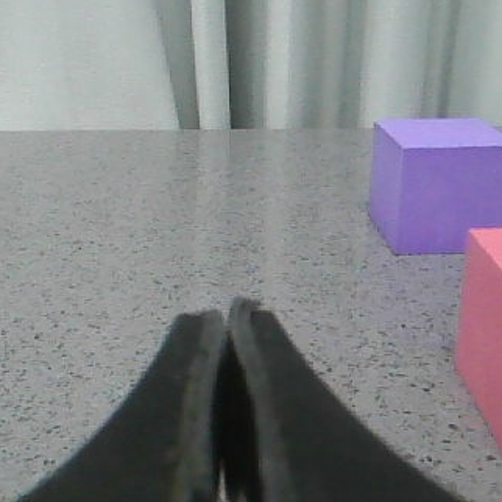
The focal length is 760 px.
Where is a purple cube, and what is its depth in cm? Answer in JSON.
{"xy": [441, 172], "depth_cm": 39.3}
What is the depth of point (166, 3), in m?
0.644
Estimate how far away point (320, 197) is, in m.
0.498
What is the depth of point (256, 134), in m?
0.646
